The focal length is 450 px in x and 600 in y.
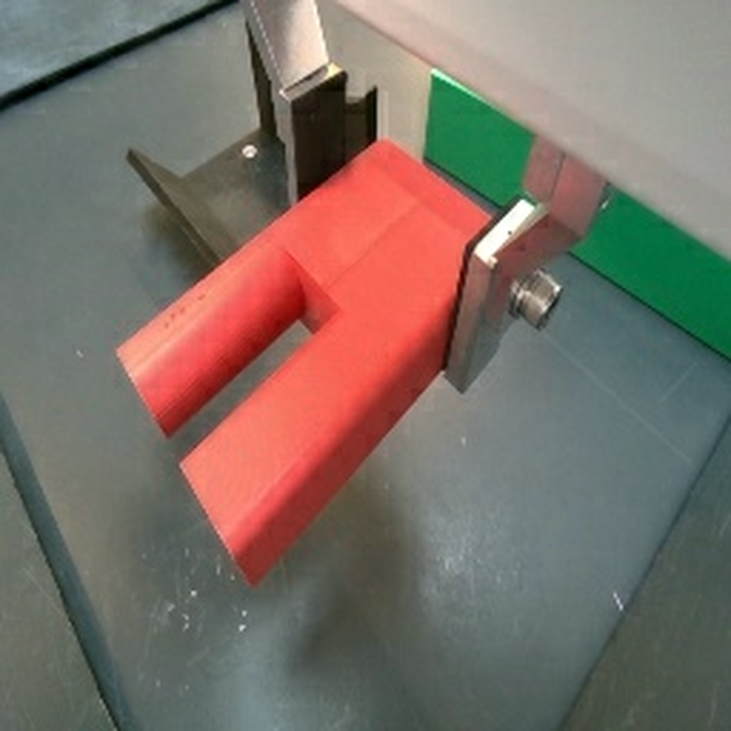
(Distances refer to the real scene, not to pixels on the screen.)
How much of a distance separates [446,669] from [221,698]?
91 millimetres

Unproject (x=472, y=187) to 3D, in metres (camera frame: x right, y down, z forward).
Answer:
(0.082, -0.096, 0.316)

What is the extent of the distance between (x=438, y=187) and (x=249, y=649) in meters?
0.157

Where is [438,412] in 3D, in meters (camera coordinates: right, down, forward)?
(0.043, 0.018, 0.237)

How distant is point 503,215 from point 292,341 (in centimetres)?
16.2

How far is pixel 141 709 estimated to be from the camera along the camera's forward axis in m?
0.176

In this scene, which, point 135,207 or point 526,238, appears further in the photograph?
point 135,207

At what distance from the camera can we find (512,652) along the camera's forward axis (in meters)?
0.185

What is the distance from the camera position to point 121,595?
195 mm

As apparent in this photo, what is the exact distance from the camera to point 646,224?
0.814 ft

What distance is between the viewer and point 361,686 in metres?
0.179

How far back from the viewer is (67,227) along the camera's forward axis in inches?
11.95

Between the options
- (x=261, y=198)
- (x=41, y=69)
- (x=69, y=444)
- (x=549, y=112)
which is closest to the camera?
(x=549, y=112)

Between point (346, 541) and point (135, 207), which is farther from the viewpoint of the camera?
point (135, 207)

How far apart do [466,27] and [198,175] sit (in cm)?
29.1

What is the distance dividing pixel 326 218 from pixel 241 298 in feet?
0.114

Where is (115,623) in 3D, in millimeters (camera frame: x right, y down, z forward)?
(-103, 82, 190)

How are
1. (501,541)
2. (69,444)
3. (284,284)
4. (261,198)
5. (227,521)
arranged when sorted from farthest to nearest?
(261,198)
(69,444)
(501,541)
(284,284)
(227,521)

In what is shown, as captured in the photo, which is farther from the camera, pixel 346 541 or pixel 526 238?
pixel 346 541

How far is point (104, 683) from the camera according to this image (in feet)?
0.590

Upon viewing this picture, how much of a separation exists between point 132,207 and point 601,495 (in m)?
0.321

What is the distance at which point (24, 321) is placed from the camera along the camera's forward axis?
0.266 meters

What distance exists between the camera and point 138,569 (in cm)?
20.0
